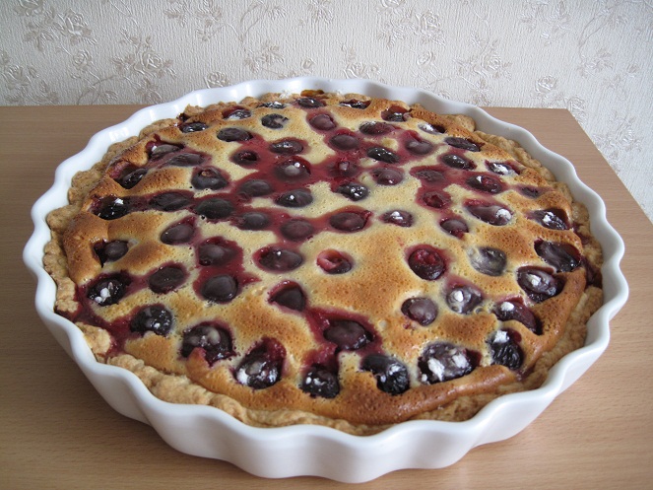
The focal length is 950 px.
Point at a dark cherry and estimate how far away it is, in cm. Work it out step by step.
Position in the image: (208, 342)
Endpoints: (182, 337), (231, 346)
Apparent span = √((231 - 182)² + (346 - 337)²) = 50 px
True span ≈ 2.3 cm
Depth = focal length · true span / apparent span = 950 · 2.3 / 50 = 43.7 cm
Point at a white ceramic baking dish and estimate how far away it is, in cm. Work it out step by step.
Position in the image: (304, 437)
Endpoints: (38, 309), (605, 348)
Apparent span = √((605 - 38)² + (348 - 309)²) = 568 px
True span ≈ 25.0 cm
Depth = focal length · true span / apparent span = 950 · 25.0 / 568 = 41.8 cm
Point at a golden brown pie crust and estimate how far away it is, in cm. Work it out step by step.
Position in the image: (320, 288)
Endpoints: (48, 256), (596, 280)
Apparent span = √((596 - 48)² + (280 - 256)²) = 549 px
True span ≈ 26.8 cm
Depth = focal length · true span / apparent span = 950 · 26.8 / 549 = 46.4 cm
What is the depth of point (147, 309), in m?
0.45
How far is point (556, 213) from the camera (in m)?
0.53
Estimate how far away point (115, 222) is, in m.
0.50
